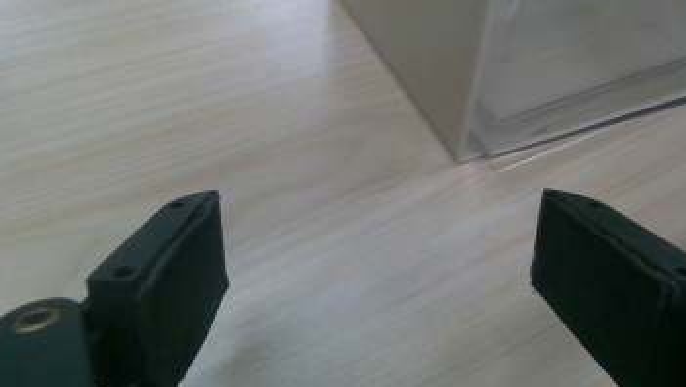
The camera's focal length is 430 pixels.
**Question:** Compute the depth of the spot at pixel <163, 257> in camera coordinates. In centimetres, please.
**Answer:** Its depth is about 7.2 centimetres.

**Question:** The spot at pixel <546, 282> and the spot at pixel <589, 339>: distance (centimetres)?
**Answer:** Looks like 1.5 centimetres.

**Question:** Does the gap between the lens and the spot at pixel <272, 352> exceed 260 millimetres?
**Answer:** no

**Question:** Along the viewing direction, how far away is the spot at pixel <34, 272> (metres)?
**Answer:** I'd estimate 0.132 metres.

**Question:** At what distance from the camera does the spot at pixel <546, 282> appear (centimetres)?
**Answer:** Roughly 9.4 centimetres.

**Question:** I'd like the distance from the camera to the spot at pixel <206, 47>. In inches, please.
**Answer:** That's 7.5 inches.

